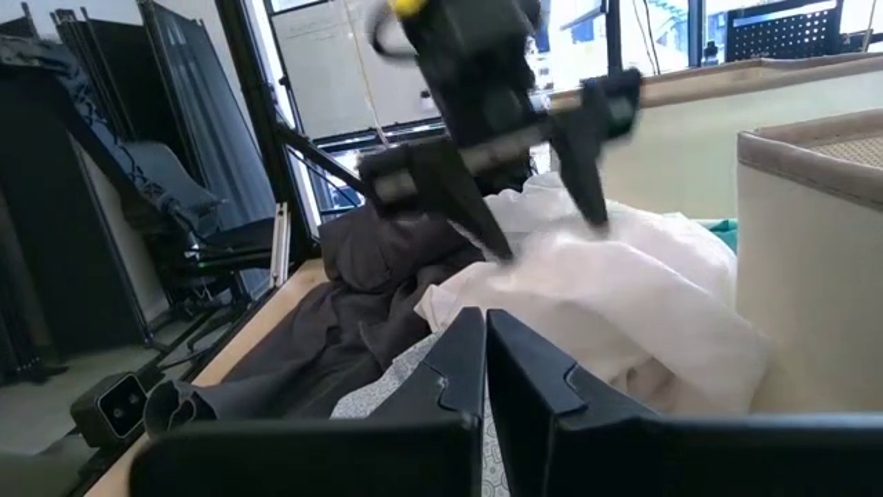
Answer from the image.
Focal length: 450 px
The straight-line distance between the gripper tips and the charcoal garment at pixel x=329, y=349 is 35 centimetres.
